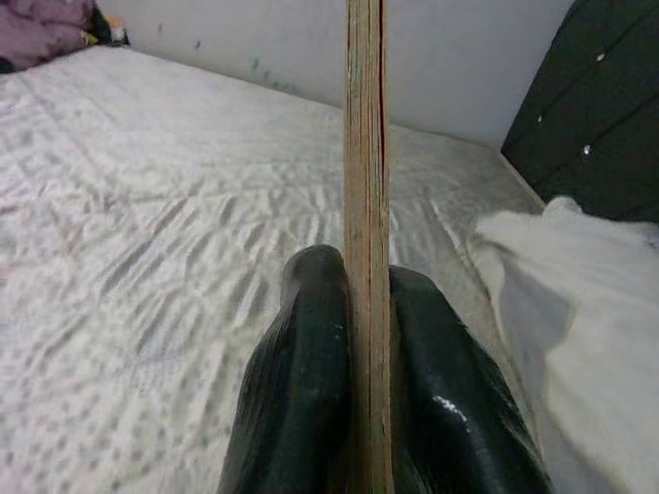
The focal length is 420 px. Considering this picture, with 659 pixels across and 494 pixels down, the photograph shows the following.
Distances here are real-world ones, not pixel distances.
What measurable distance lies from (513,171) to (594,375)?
98.2 centimetres

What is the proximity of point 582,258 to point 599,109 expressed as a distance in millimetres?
618

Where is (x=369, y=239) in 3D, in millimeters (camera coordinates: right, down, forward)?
(7, -1, 75)

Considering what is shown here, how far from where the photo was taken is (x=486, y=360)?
0.064 meters

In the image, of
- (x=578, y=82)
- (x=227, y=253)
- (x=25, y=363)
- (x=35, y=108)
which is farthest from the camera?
(x=578, y=82)

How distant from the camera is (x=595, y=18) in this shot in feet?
3.506

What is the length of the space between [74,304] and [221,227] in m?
0.235

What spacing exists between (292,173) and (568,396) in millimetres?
627

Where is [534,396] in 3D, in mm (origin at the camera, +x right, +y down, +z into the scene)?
(221, 165, 457)

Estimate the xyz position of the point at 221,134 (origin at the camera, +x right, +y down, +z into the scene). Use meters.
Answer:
(-0.245, -0.248, 0.937)

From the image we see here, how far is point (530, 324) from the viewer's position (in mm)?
498

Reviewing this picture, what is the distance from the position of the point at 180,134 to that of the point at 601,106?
37.14 inches

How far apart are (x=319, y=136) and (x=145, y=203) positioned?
570 mm

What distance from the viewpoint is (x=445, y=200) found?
956 millimetres

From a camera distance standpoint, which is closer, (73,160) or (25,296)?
(25,296)

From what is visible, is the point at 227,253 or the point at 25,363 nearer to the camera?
the point at 25,363

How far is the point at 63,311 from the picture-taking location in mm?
433

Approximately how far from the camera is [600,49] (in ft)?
3.334

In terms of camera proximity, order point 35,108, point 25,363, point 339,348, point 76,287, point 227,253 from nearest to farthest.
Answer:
1. point 339,348
2. point 25,363
3. point 76,287
4. point 227,253
5. point 35,108

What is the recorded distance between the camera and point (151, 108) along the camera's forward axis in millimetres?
964

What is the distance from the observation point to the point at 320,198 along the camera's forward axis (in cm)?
80.2

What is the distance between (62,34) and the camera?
114.8cm

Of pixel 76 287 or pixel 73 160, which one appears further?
pixel 73 160
